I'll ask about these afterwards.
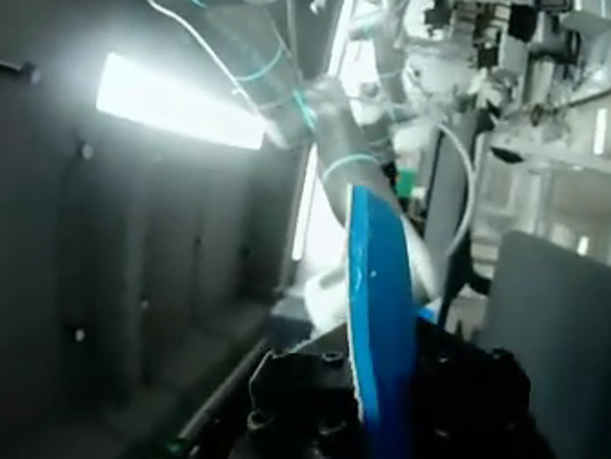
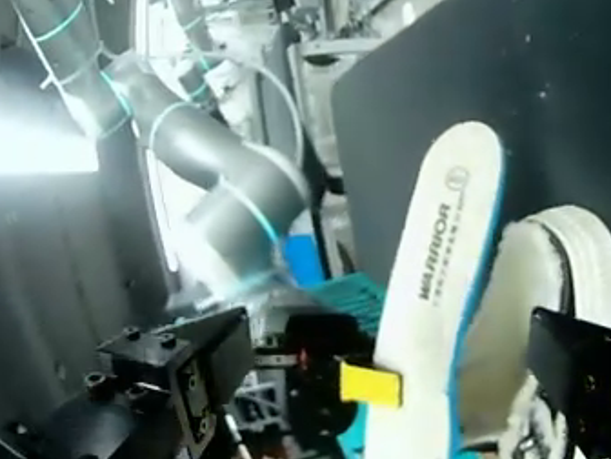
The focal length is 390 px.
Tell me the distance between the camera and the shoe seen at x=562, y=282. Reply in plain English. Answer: Around 0.6 ft.
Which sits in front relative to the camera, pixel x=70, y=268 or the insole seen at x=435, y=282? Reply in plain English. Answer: Going with the insole seen at x=435, y=282.
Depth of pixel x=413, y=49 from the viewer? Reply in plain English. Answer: 1.2 ft or so.
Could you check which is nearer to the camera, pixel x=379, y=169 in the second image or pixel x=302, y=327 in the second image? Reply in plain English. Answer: Pixel x=302, y=327 in the second image, it seems.
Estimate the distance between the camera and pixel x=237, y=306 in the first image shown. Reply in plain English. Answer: The depth is 17.3 ft.
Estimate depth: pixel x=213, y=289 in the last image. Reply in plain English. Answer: Depth: 1.4 ft.
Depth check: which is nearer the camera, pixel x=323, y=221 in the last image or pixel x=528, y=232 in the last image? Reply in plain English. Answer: Pixel x=528, y=232 in the last image is nearer.
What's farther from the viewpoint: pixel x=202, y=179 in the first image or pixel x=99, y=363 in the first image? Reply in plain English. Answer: Pixel x=202, y=179 in the first image.
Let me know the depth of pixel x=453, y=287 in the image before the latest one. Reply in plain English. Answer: Around 4.3 ft.
